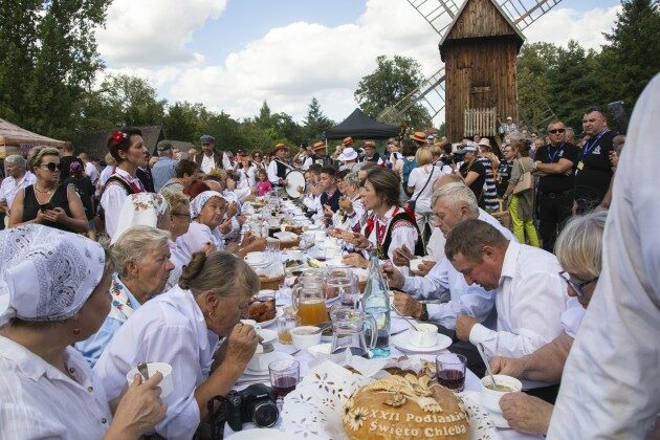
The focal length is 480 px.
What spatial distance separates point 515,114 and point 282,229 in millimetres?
17839

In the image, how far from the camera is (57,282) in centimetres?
151

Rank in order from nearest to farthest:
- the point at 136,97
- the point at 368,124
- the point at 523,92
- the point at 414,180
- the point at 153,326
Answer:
the point at 153,326 → the point at 414,180 → the point at 368,124 → the point at 523,92 → the point at 136,97

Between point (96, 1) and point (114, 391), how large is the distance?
31.5 meters

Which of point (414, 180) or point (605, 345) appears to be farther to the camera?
point (414, 180)

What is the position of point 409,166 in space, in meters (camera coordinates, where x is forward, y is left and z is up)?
(10.89, -1.78, 1.21)

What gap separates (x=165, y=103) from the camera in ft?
214

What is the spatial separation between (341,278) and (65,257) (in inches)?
77.2

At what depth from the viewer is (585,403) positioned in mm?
726

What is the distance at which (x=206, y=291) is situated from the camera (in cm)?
227

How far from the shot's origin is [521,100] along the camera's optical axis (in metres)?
53.2

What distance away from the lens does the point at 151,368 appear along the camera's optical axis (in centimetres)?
184

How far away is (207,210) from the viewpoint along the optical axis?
5.41 metres

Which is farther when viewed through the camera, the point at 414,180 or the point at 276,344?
the point at 414,180

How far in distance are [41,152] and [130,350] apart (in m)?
4.50

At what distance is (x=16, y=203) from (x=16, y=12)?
27.9 meters

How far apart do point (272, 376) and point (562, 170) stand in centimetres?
701

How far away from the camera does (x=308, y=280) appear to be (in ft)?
10.3

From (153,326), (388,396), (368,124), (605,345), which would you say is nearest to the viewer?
(605,345)

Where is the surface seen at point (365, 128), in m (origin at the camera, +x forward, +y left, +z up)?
(19.69, -1.43, 3.72)

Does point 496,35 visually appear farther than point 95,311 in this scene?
Yes

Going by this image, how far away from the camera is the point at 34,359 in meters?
1.51

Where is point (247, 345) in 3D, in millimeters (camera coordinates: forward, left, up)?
(2133, 362, -551)
